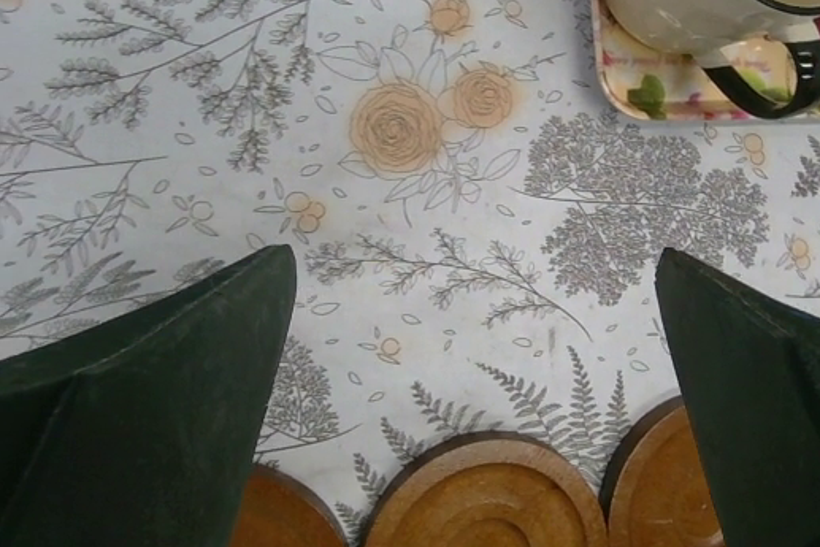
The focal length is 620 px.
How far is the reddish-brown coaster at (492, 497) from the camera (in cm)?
27.3
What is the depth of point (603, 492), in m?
0.283
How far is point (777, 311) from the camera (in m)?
0.102
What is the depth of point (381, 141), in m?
0.265
